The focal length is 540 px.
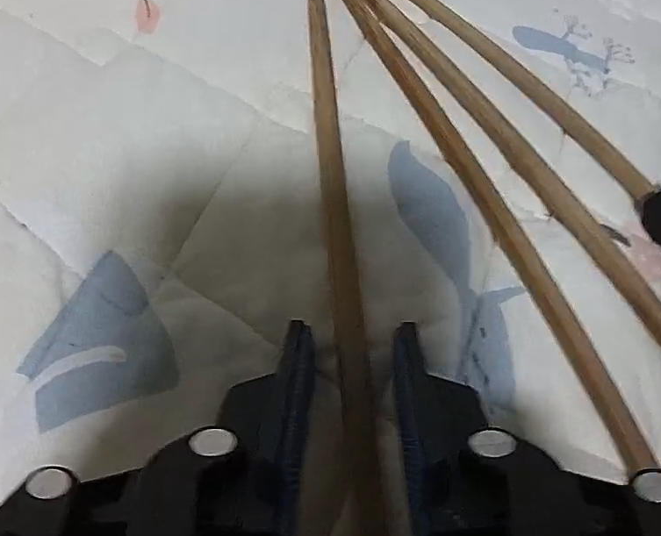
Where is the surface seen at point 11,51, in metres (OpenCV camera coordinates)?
(-0.122, -0.078, 0.167)

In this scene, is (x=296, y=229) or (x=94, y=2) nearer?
(x=296, y=229)

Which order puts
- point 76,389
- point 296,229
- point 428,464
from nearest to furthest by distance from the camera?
1. point 428,464
2. point 76,389
3. point 296,229

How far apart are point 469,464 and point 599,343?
7.8 cm

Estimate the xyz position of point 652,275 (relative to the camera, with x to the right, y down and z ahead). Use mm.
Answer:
(100, 5, 148)

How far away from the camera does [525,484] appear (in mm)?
70

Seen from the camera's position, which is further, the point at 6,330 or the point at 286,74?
the point at 286,74

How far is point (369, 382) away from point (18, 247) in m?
0.100

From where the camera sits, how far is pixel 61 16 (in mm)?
178

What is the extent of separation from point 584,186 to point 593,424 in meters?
0.079

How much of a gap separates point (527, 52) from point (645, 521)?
0.185 m

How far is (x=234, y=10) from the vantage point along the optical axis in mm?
188

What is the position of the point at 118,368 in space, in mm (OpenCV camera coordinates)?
(-51, 25, 121)

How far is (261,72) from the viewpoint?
0.173 metres

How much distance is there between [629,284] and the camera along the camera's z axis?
141mm

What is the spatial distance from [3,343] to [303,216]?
0.288ft

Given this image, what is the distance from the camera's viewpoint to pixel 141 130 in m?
0.156

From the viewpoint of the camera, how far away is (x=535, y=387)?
12.9 cm

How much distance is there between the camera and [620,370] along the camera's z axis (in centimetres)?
13.1

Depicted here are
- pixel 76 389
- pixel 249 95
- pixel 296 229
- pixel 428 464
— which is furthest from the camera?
pixel 249 95

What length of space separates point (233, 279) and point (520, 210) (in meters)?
0.085

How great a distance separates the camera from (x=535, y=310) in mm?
139
